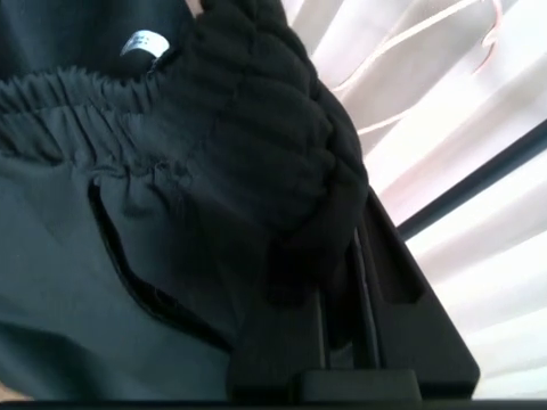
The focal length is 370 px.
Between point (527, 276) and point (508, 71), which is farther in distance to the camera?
point (527, 276)

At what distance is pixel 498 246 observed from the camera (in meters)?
0.82

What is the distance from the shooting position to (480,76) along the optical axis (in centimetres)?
63.9

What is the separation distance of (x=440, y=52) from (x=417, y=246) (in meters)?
0.49

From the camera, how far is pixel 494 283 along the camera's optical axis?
0.90 m

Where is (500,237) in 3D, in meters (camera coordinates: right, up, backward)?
(0.529, -0.076, -0.805)

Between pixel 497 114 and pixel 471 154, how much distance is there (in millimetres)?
97

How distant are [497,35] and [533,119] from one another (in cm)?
17.0

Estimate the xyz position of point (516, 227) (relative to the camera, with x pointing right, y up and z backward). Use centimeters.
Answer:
(54.4, -5.0, -77.0)

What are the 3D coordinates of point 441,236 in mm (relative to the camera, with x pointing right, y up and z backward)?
(423, -79, -885)

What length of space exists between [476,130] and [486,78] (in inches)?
4.22

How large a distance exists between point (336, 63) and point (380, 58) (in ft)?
0.30

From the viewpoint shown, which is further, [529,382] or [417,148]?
[529,382]

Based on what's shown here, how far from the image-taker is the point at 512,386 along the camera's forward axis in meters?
1.14

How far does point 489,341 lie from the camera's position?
1.05 meters

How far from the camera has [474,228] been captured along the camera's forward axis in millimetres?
826

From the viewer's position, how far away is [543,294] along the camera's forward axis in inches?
33.38

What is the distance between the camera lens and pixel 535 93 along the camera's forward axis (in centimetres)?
60.9

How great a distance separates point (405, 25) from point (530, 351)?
3.199ft

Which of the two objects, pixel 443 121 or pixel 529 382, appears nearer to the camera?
pixel 443 121

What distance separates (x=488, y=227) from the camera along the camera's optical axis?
2.642 ft
